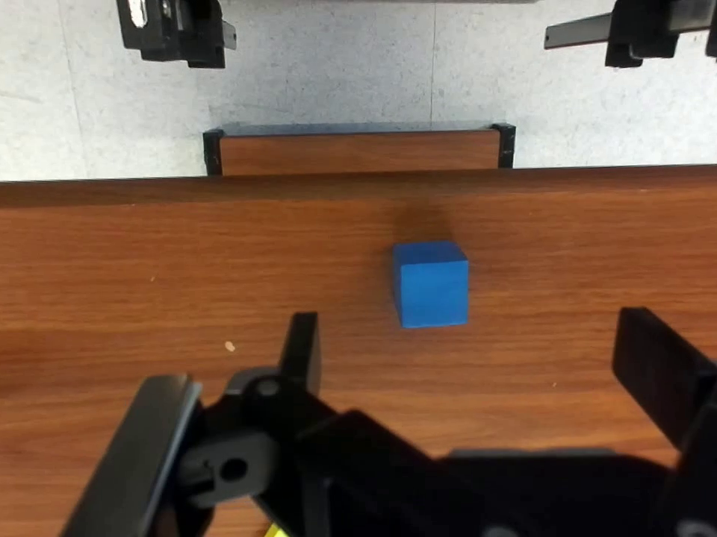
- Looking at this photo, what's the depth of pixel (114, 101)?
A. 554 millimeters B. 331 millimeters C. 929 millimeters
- C
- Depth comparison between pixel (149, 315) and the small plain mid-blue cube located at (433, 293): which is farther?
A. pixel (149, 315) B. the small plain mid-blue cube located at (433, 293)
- A
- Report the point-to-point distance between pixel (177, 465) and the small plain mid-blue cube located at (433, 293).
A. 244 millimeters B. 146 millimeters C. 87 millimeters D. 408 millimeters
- B
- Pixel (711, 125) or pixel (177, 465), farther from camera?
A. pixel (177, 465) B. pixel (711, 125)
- B
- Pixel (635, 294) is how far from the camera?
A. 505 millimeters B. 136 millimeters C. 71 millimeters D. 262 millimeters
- D
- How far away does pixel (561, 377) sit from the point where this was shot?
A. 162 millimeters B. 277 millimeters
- B
